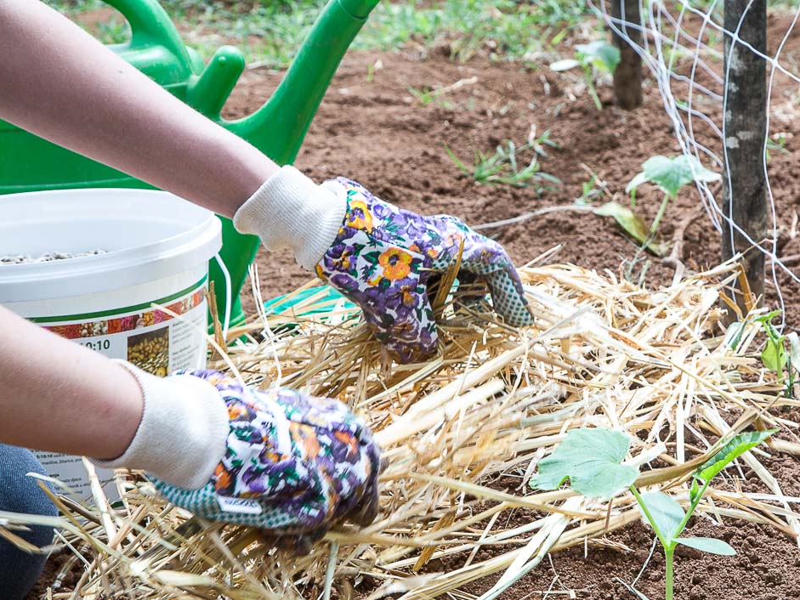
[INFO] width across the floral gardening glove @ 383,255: 0.095 m
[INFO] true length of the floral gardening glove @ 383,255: 0.254 m
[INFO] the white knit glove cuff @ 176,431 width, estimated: 0.072 m
